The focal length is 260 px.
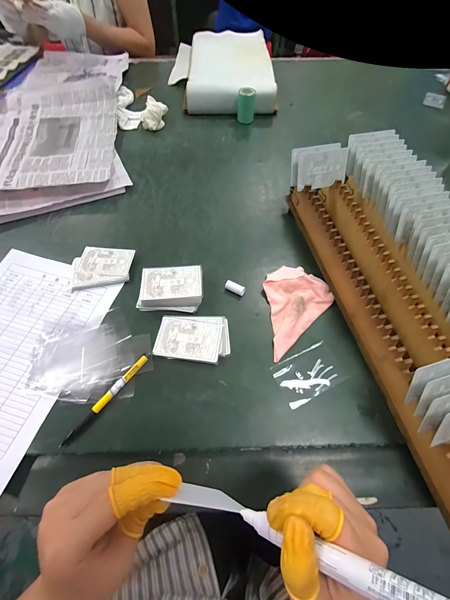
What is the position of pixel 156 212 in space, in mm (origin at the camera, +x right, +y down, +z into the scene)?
(-129, -165, 491)

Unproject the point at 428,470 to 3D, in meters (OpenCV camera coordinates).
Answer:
(0.219, 0.183, 0.279)

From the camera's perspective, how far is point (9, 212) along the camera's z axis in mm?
487

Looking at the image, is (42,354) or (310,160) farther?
(310,160)

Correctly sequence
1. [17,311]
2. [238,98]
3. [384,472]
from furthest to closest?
[238,98] → [17,311] → [384,472]

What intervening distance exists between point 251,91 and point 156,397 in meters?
0.698

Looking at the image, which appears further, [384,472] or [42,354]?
[42,354]

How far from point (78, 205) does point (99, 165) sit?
115 mm

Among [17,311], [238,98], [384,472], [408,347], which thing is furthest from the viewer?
[238,98]

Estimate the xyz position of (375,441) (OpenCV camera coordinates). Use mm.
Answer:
(175, 165, 304)

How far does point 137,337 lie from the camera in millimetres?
365

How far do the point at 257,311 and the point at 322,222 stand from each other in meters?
0.166

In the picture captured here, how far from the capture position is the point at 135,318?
1.249 ft

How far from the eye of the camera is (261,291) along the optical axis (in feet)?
1.309

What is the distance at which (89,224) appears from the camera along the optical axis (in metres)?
0.470

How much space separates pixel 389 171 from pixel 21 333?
0.584 meters

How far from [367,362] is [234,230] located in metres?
0.295

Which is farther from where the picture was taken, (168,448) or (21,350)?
(21,350)

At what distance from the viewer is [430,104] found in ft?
2.301

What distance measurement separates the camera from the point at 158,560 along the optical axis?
13.57 inches

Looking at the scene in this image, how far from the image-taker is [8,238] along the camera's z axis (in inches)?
18.03

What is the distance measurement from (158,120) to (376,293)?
0.619 meters

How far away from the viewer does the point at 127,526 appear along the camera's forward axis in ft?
0.606
